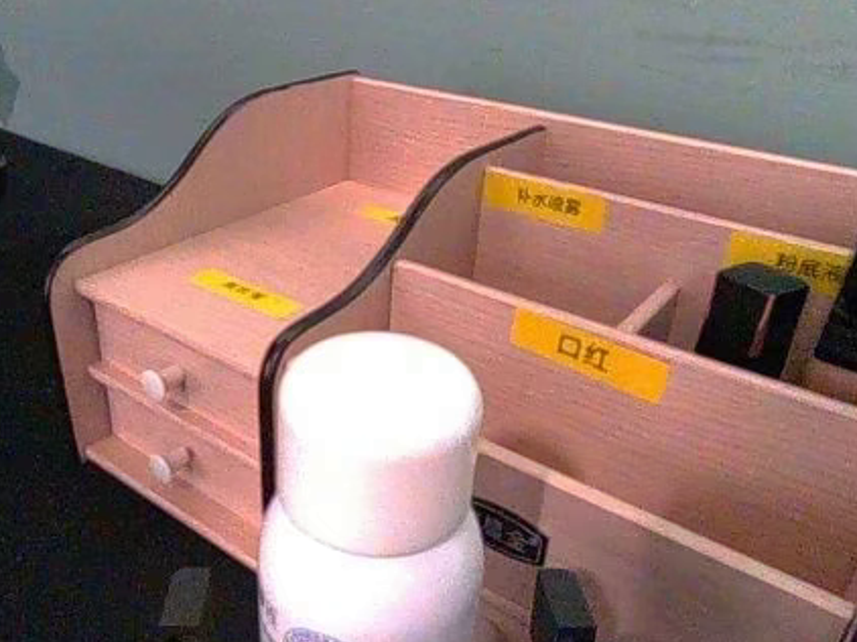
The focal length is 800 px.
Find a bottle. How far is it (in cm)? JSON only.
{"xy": [370, 539], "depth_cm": 13.3}
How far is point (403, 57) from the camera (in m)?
0.480
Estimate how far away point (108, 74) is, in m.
0.671
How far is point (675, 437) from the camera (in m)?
0.237
